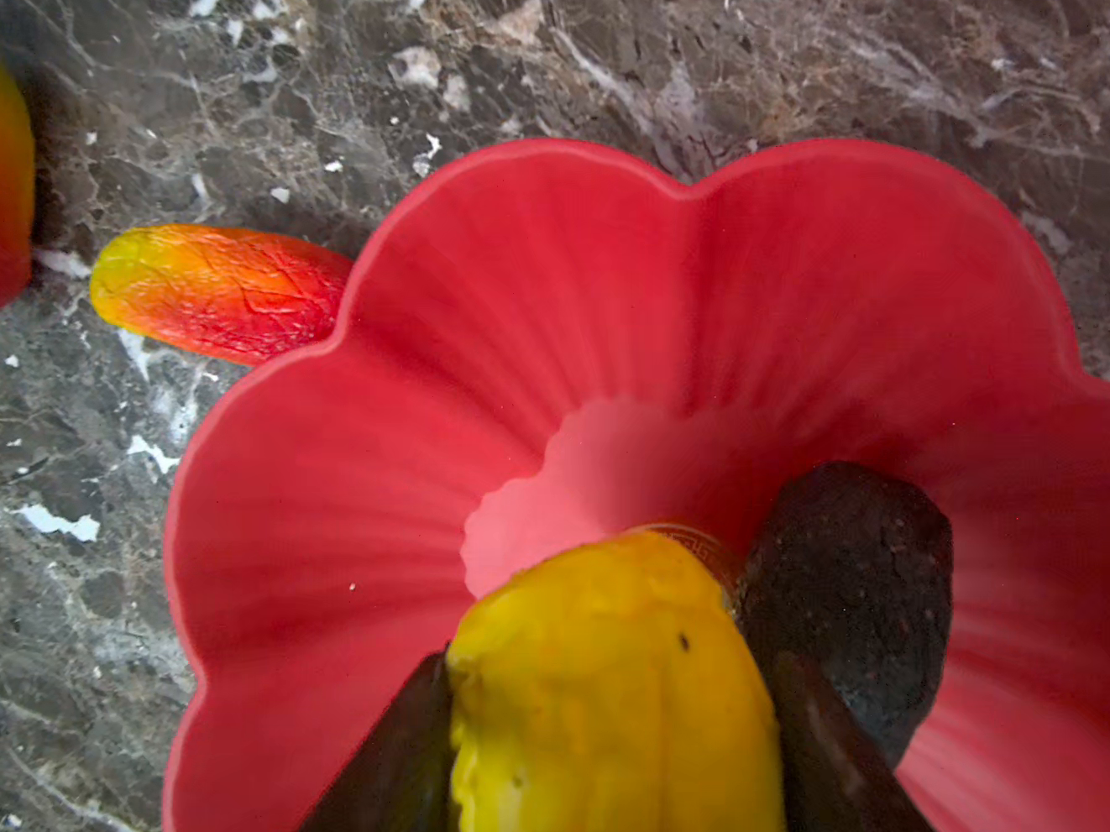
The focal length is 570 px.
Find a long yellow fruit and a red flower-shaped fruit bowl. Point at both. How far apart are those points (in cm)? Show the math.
Long yellow fruit: pixel (615, 738), depth ≈ 7.0 cm
Red flower-shaped fruit bowl: pixel (609, 347), depth ≈ 16.4 cm
Offset in the image plane ≈ 4.7 cm
Depth offset = 16.4 − 7.0 = 9.4 cm
Straight-line distance = √(offset in the image plane² + depth offset²) = √(4.7² + 9.4²) = 10.5 cm
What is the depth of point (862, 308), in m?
0.141
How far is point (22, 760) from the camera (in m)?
0.204
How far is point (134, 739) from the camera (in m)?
0.198
